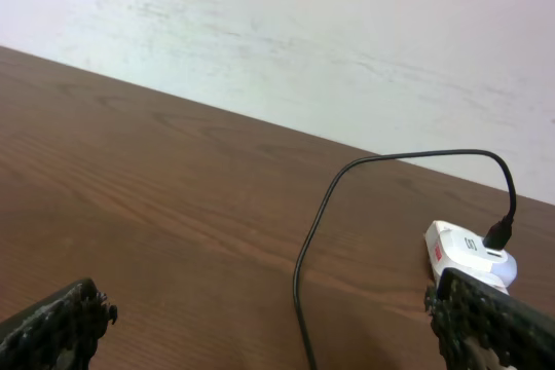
Lateral offset direction of the black connector at x=500, y=234 relative to the TCP: left or right? Answer in a sentence.

To center on the black connector at x=500, y=234, the arm must translate right.

Along the line the hand is pointing, how far ahead of the fingertips does the black connector at x=500, y=234 lie (m)? Answer in a sentence.

Looking down the gripper's axis, the fingertips are behind the black connector at x=500, y=234 by 0.195 m.

